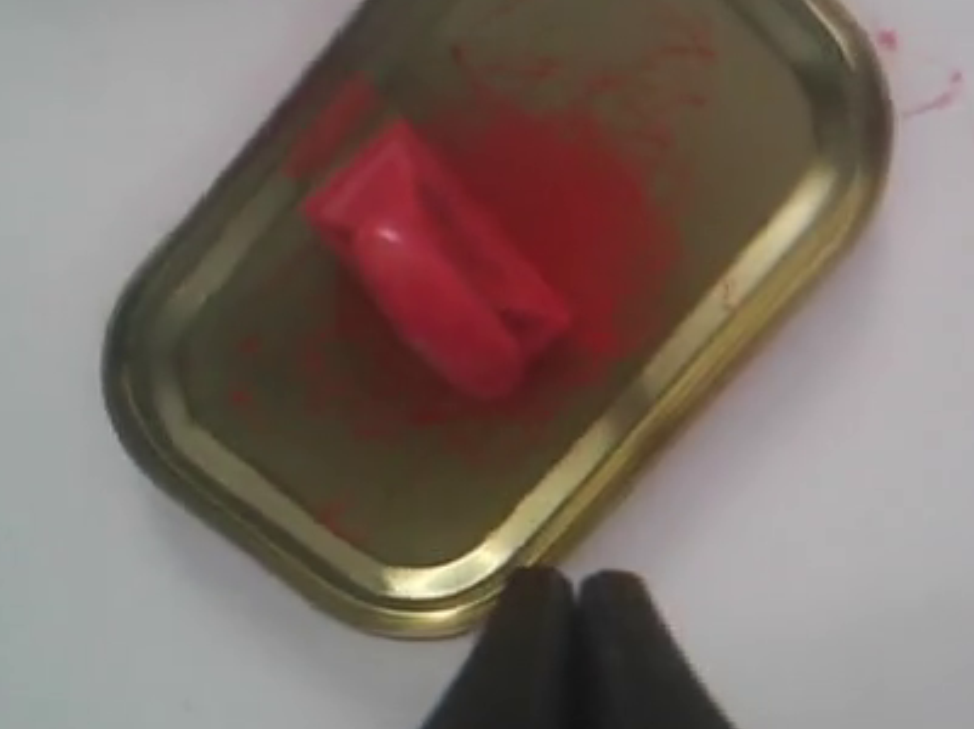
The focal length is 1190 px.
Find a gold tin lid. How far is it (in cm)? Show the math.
Location: (598, 37)
Endpoints: (308, 73), (700, 399)
Size in the image = sqrt((700 - 308)**2 + (399 - 73)**2) = 510 px
Actual size ~ 8.8 cm
Distance from the camera = focal length * actual size / size in the image = 1190 * 8.8 / 510 = 20.5 cm
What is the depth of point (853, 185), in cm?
21.3
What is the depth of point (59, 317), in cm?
20.4
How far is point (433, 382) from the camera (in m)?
0.215
